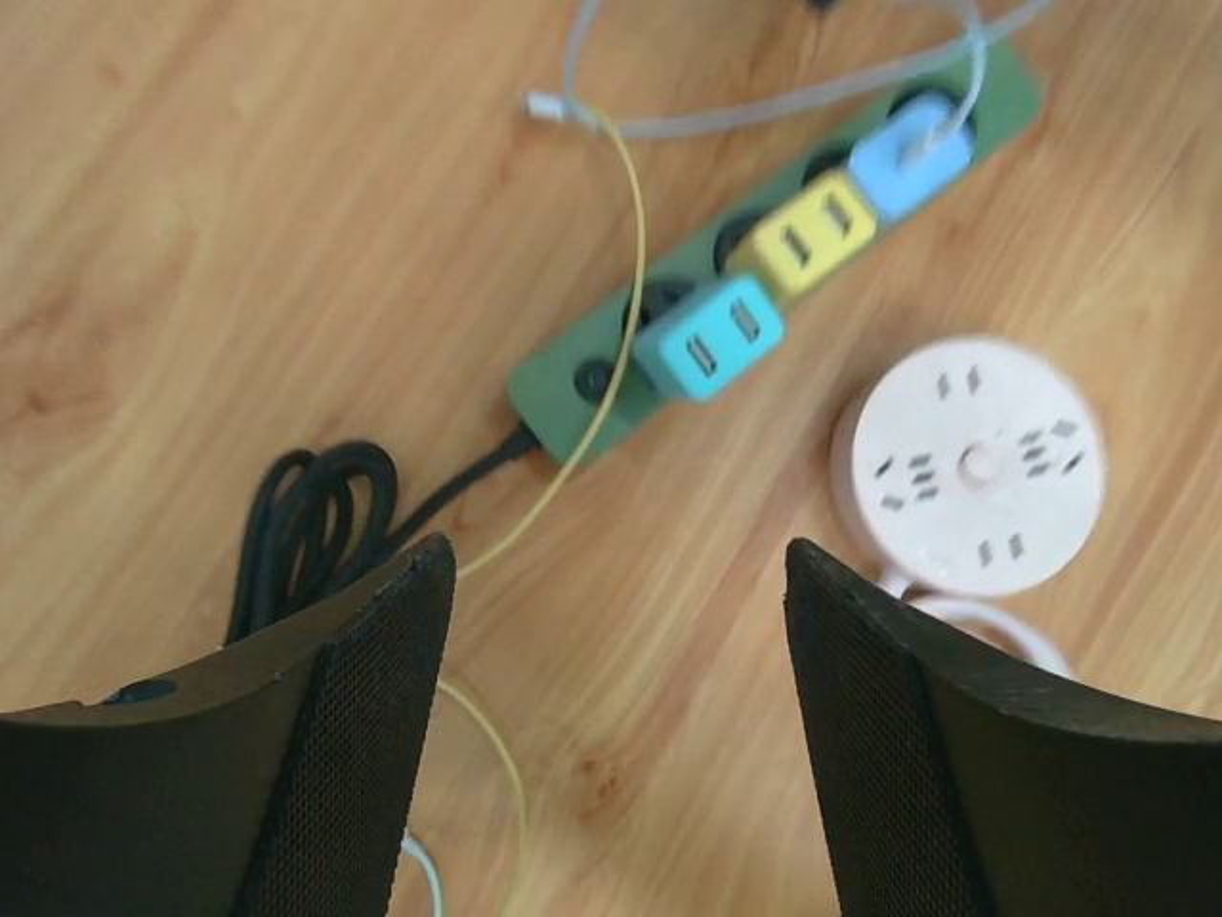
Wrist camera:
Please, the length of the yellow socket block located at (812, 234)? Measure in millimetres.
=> ~43 millimetres
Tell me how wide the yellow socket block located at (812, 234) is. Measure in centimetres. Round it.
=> ~3 centimetres
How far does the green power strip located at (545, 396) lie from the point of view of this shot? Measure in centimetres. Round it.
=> ~28 centimetres
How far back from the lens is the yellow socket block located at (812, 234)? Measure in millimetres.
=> ~240 millimetres
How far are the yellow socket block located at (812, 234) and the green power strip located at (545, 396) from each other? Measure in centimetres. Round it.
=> ~11 centimetres
